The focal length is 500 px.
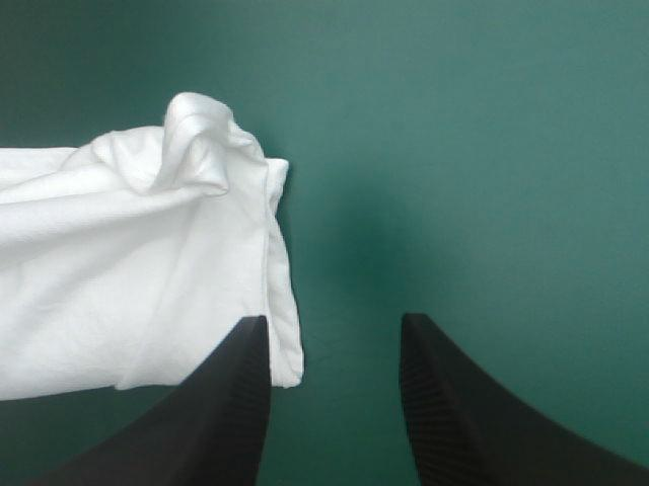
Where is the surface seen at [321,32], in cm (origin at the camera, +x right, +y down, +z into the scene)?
(-0.1, -9.4, 25.2)

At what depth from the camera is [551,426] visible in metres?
0.073

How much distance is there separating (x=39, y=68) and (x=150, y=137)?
10.1cm

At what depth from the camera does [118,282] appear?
0.846 ft

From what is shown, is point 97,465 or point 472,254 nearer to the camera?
point 97,465

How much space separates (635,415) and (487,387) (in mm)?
210

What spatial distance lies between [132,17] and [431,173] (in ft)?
0.567

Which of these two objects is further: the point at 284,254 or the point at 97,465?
the point at 284,254

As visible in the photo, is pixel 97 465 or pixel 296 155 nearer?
pixel 97 465

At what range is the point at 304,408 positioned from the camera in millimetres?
260

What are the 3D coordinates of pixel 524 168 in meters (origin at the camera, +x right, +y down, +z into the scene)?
(0.098, -0.025, 0.244)

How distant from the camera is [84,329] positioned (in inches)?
10.01

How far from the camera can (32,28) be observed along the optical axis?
0.266 m

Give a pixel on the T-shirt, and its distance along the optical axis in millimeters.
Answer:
(131, 262), 261 millimeters

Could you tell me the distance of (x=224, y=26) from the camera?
25.7cm

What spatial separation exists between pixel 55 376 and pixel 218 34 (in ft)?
0.632

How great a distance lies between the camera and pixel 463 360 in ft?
0.309

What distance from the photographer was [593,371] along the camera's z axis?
244 mm
